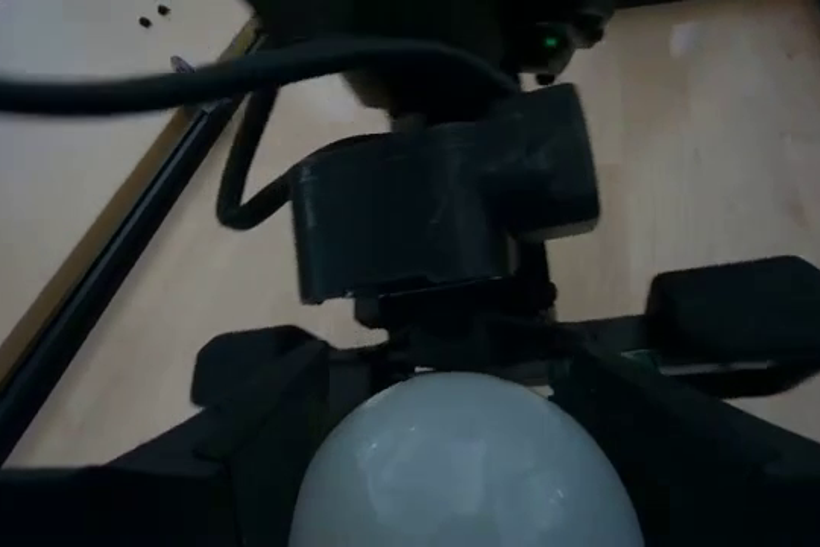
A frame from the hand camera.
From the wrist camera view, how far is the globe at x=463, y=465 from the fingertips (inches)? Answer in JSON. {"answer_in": 1.6}
